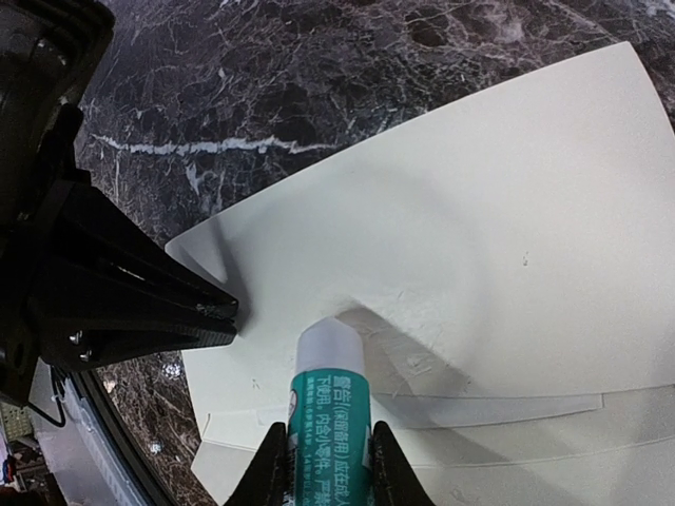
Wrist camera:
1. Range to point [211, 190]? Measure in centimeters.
16.4 cm, roughly.
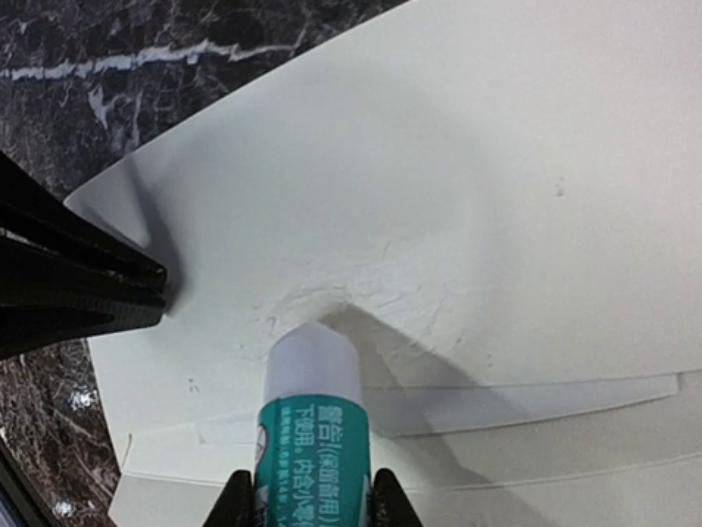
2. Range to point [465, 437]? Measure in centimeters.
10.6 cm, roughly.
